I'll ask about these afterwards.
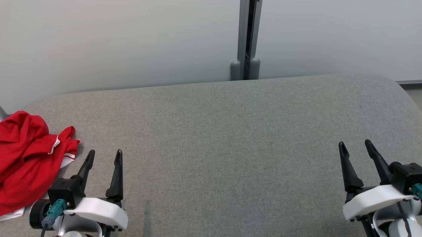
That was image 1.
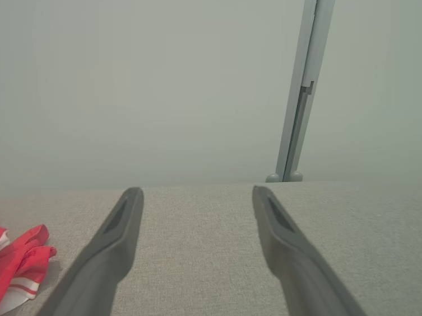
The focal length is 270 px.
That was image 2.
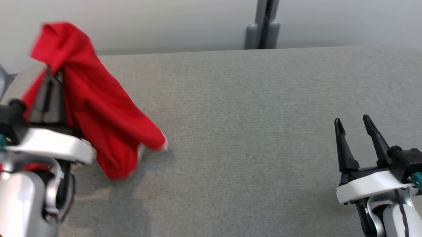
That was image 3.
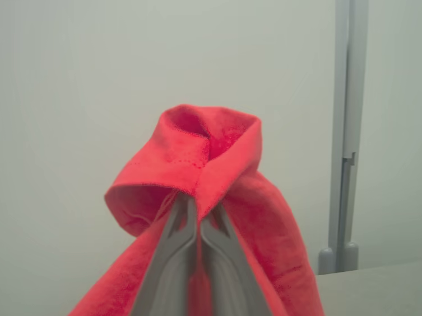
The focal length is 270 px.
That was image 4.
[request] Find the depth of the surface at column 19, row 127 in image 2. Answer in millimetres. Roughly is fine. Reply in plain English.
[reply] The surface at column 19, row 127 in image 2 sits 634 mm from the camera.
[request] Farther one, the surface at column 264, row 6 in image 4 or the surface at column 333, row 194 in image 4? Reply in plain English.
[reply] Between the surface at column 264, row 6 in image 4 and the surface at column 333, row 194 in image 4, the more distant from the lens is the surface at column 333, row 194 in image 4.
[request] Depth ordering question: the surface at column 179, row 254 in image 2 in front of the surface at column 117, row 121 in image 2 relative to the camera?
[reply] yes
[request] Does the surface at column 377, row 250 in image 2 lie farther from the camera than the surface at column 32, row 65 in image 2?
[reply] no
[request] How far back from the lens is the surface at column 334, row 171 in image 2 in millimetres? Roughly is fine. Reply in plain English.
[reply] From where the picture was taken, the surface at column 334, row 171 in image 2 is about 858 mm away.
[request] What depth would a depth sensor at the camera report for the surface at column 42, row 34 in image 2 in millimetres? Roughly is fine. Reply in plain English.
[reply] By my estimate, the surface at column 42, row 34 in image 2 is 573 mm from the camera.
